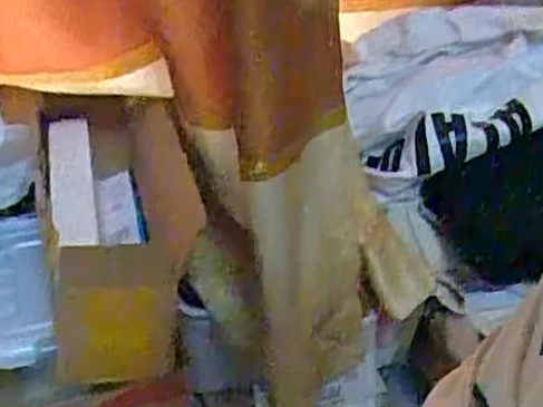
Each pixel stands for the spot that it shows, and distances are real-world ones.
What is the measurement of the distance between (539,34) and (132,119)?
398 mm

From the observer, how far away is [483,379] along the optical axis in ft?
1.002

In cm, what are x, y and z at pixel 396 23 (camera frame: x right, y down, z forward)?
(12.5, -17.9, 83.0)

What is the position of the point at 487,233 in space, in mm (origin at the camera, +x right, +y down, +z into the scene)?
(207, 29, 784)

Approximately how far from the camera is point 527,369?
0.910ft

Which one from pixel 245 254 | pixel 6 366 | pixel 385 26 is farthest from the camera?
pixel 385 26

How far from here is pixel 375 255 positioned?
2.555ft

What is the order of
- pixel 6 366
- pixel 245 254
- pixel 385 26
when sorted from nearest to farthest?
pixel 6 366 → pixel 245 254 → pixel 385 26

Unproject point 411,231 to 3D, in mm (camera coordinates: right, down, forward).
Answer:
(133, 26, 782)

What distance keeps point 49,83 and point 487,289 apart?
1.422 feet

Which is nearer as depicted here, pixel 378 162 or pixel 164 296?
pixel 164 296

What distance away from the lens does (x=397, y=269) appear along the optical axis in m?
0.789

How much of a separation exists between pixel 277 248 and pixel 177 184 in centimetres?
17.3

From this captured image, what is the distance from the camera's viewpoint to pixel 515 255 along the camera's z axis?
78.6 cm

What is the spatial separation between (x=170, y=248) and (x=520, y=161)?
33.2 cm

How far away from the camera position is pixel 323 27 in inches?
28.11

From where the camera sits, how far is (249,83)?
792 mm

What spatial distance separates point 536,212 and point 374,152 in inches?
6.65

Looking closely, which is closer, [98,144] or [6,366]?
[6,366]

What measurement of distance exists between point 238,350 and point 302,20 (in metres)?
0.304

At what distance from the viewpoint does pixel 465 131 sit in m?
0.758

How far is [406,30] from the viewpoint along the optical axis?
32.38 inches

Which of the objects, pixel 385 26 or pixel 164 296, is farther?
pixel 385 26
